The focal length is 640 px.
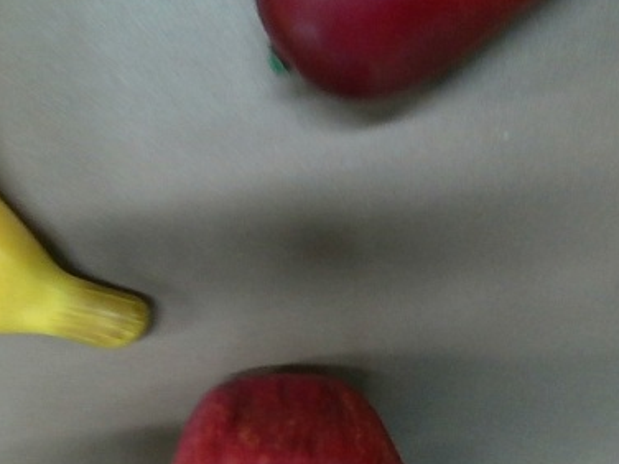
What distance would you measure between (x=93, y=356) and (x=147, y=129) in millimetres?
73

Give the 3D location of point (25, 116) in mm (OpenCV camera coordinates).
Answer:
(-80, -32, 179)

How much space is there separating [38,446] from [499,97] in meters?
0.178

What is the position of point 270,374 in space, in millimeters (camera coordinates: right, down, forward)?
(-12, 44, 194)

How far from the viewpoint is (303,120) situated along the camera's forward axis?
179 millimetres

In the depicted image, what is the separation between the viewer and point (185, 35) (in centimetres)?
17.5

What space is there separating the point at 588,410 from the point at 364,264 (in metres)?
0.087

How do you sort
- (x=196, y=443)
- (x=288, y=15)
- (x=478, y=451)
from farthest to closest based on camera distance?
(x=478, y=451) → (x=196, y=443) → (x=288, y=15)

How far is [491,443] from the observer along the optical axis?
203mm

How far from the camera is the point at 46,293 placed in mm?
174

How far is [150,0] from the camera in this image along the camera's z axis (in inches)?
6.79

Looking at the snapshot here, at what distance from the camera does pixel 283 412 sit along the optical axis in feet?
0.551

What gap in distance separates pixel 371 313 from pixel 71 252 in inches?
3.60

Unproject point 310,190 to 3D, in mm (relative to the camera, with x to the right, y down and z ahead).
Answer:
(0, -12, 184)

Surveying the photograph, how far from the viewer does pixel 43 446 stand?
202mm

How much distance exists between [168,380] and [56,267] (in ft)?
0.162

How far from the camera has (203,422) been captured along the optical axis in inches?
6.68

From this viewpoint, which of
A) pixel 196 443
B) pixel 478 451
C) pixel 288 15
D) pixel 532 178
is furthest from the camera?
pixel 478 451

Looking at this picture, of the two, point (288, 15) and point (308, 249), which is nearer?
point (288, 15)

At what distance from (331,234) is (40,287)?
0.272 ft

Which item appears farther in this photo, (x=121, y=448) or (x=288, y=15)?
(x=121, y=448)

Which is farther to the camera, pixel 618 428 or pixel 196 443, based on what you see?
pixel 618 428

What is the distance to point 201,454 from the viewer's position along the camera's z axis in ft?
0.519
